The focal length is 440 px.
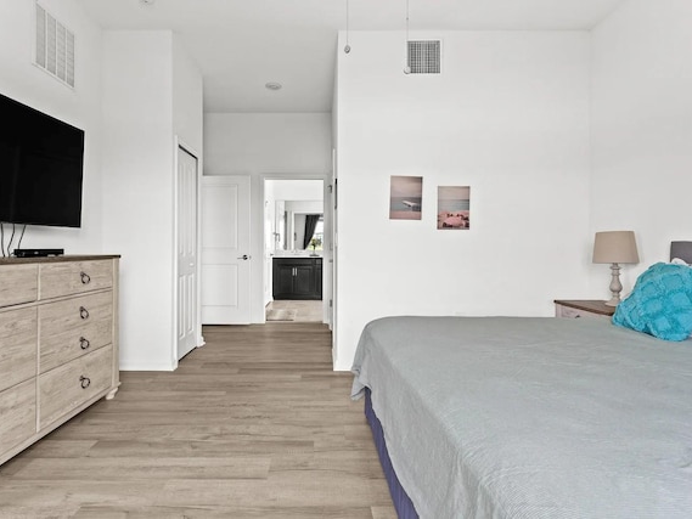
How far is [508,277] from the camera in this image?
369 cm

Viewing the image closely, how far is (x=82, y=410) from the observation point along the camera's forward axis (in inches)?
105

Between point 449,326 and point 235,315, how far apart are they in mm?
4285

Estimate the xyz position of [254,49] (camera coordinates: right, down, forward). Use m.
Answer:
(-0.83, -1.92, 4.04)

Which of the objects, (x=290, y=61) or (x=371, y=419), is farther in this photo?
(x=290, y=61)

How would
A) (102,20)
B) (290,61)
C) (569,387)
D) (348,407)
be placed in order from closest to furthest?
1. (569,387)
2. (348,407)
3. (102,20)
4. (290,61)

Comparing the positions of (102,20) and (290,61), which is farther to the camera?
(290,61)

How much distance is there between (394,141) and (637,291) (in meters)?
2.16

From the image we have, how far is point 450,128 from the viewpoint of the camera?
3651 millimetres

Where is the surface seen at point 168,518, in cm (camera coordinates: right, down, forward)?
(-69, 100, 173)

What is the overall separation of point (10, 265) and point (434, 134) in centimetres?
298

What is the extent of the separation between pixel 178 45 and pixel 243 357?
284cm

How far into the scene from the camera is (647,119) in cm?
297

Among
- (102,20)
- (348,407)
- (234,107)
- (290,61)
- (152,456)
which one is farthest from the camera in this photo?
(234,107)

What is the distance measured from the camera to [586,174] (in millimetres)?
3641

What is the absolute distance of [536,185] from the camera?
3.66m

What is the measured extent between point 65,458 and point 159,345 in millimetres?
1585

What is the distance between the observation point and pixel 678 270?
202 cm

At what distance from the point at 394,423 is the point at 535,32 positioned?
11.7ft

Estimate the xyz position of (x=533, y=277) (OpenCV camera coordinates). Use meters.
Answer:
(1.60, 0.16, 3.69)

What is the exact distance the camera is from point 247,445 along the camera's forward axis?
2342mm

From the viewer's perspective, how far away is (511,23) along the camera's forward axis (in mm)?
3519

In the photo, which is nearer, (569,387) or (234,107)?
(569,387)
